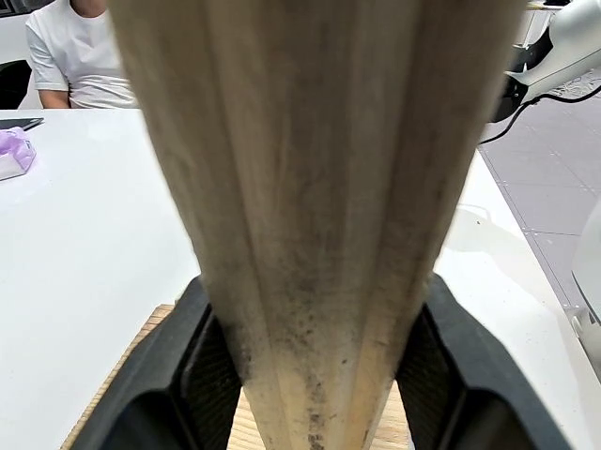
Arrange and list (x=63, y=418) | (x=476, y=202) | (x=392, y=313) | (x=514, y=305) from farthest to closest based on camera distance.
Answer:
(x=476, y=202) > (x=514, y=305) > (x=63, y=418) > (x=392, y=313)

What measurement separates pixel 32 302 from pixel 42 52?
1.187 meters

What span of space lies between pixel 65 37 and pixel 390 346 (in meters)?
1.456

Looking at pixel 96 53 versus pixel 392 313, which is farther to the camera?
pixel 96 53

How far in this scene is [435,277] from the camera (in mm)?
71

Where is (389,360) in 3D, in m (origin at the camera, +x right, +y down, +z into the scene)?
(0.018, 0.027, 0.065)

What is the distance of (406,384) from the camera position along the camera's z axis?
0.069 metres

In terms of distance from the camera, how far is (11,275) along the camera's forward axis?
34.0 cm

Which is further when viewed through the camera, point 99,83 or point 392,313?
point 99,83

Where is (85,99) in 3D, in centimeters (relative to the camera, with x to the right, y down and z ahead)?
(-84.6, -54.1, 106.9)

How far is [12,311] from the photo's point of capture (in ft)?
0.983

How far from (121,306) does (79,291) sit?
6.3cm

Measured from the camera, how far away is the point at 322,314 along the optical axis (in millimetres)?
57

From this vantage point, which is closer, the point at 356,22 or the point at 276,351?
the point at 356,22

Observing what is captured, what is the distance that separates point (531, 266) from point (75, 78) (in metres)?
1.465

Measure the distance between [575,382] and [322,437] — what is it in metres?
0.277

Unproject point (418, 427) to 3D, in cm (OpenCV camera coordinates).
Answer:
(2.4, 4.2, 6.4)

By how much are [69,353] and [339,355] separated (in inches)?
12.44

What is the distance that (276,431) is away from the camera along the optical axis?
8.5 centimetres

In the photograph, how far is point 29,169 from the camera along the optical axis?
0.542 metres

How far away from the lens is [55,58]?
998 millimetres

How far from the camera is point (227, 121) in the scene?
39mm

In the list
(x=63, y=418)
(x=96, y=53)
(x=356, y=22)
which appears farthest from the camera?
(x=96, y=53)
